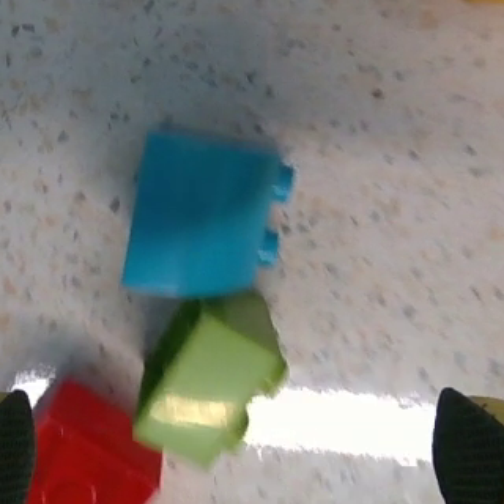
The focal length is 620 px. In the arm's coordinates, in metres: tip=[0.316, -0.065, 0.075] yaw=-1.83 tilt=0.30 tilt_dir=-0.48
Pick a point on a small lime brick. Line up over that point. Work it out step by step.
Small lime brick: at (207, 378)
Where the gripper would land: (224, 337)
Offset right in the picture ~ -0.004 m
Offset up in the picture ~ -0.009 m
Picture right, in the arm's axes = (cos(yaw), sin(yaw)) = (cos(-1.83), sin(-1.83)) = (-0.256, -0.967)
Picture up, in the arm's axes = (-sin(yaw), cos(yaw)) = (0.967, -0.256)
Move = offset right * picture right + offset up * picture up = -0.004 * (-0.256, -0.967) + (-0.009) * (0.967, -0.256) = (-0.008, 0.006) m
Target = tip + move = (0.316, -0.065) + (-0.008, 0.006) = (0.308, -0.059) m
Distance to move = sqrt((-0.008)**2 + 0.006**2) = 0.010 m
Lined up before the move (within 0.02 m)? 0.010 < 0.02, so yes
